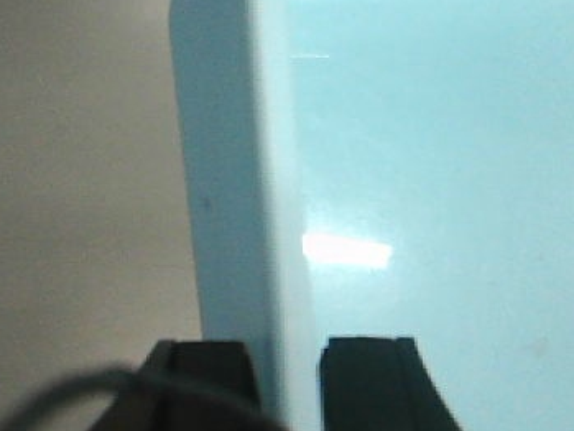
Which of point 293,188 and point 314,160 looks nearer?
point 293,188

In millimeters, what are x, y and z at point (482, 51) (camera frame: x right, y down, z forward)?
(54, -45, 223)

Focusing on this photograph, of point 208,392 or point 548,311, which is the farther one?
point 548,311

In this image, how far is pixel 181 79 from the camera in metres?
0.20

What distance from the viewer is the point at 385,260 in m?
0.21

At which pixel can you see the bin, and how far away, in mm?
[520,231], 213 mm

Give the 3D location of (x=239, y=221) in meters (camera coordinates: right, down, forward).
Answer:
(-0.008, 0.001, 0.129)

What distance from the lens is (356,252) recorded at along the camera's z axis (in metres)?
0.21

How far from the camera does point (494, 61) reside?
22.2cm

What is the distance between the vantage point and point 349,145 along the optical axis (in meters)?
0.21

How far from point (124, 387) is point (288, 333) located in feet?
0.07

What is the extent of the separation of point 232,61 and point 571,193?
0.12m

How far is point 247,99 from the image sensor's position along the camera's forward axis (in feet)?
0.38

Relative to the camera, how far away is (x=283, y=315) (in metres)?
0.10

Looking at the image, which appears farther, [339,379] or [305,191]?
[305,191]

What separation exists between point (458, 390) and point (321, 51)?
3.76 inches

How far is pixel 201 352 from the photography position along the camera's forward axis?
111mm

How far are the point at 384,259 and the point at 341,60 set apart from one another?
5.6 cm
